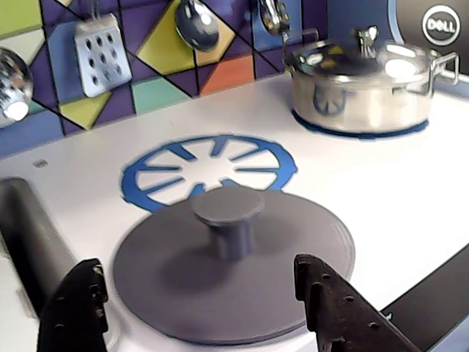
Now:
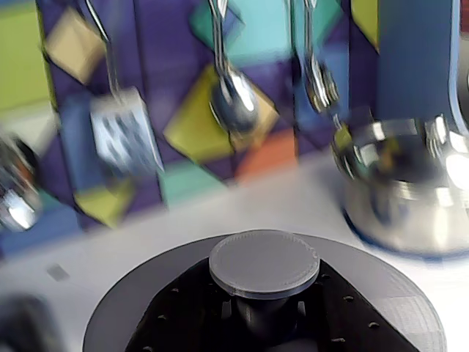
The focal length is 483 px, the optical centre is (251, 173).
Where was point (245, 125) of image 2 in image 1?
[206, 41]
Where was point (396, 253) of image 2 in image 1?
[337, 135]
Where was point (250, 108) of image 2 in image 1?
[207, 23]
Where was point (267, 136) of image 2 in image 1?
[226, 52]
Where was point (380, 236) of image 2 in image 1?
[323, 123]
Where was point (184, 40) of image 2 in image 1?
out of view
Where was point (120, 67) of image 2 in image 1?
out of view
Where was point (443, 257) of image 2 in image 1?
[376, 136]
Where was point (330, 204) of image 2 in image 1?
[282, 107]
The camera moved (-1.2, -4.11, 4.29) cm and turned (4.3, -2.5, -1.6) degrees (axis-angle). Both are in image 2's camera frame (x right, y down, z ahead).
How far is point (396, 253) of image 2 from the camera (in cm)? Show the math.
Match in image 1: (337, 135)
Lens distortion: small
Without the rotation = (337, 135) rotated by (-4.3, 2.5, 1.6) degrees = (359, 174)
Disparity in y = 174 - 253 = -79 px
Pixels from centre = 174 - 173 = 1 px
Depth = (focal length · move down - pixels from centre · move ahead) / disparity = (483 · (-4.11) - 1 · 4.29) / (-79) = (-1985.13 - 4.29) / (-79) = -1989.42 / (-79) = 25.2 cm
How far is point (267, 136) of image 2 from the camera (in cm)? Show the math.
Match in image 1: (226, 52)
Lens distortion: small
Without the rotation = (226, 52) rotated by (-4.3, 2.5, 1.6) degrees = (250, 90)
Disparity in y = 90 - 136 = -46 px
Pixels from centre = 90 - 173 = -83 px
Depth = (focal length · move down - pixels from centre · move ahead) / disparity = (483 · (-4.11) - (-83) · 4.29) / (-46) = (-1985.13 - (-356.07)) / (-46) = -1629.06 / (-46) = 35.4 cm
